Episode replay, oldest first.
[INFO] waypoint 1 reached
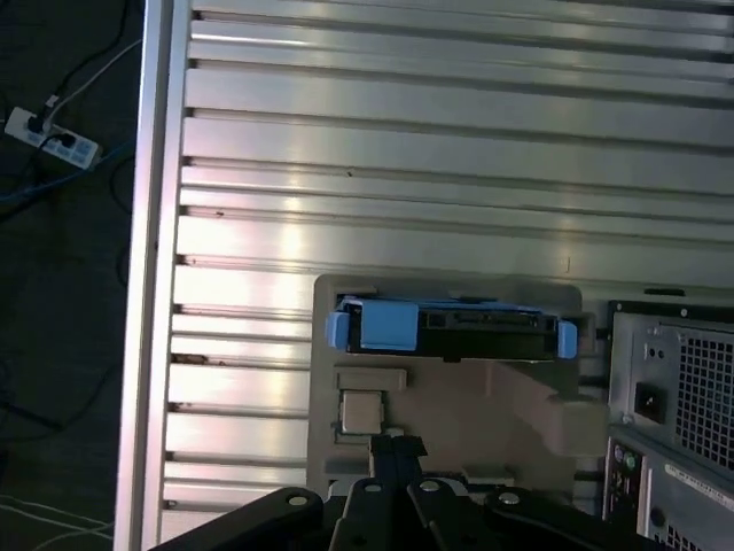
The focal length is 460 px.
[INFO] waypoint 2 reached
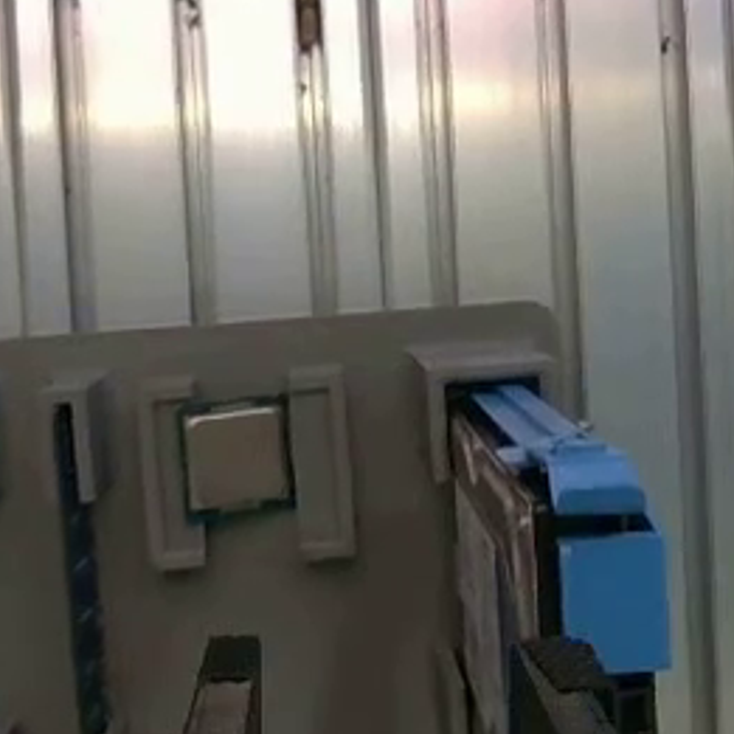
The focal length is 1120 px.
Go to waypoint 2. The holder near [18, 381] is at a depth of 35.9 cm.
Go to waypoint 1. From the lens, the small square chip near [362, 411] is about 35.3 cm away.
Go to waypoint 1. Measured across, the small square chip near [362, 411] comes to 3.3 cm.
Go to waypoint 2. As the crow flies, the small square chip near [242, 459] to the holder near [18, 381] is 7.7 cm.
